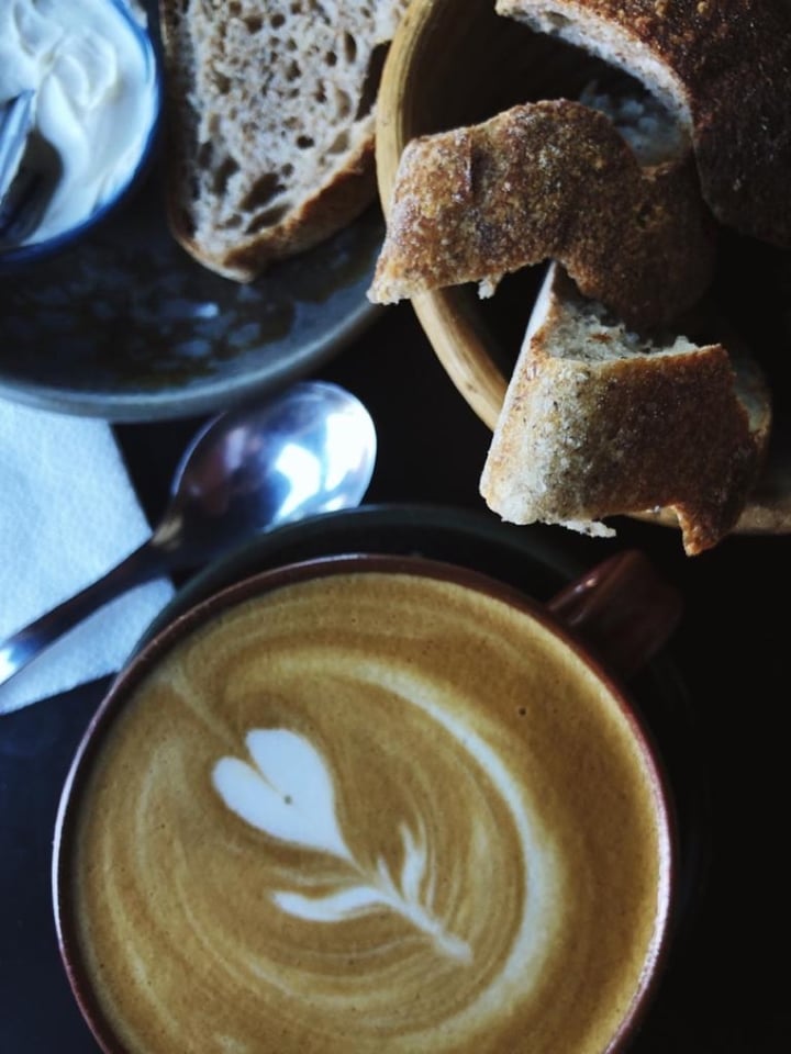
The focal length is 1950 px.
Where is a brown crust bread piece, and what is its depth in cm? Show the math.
Location: (546, 212)
Endpoints: (391, 199), (714, 228)
Span in pixels = sqrt((714 - 391)^2 + (228 - 199)^2) = 324 px
True span: about 7.5 cm
Depth = focal length * true span / span in pixels = 1950 * 7.5 / 324 = 45.1 cm
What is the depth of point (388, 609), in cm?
49.9
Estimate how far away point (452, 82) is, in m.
0.488
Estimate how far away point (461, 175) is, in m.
0.448
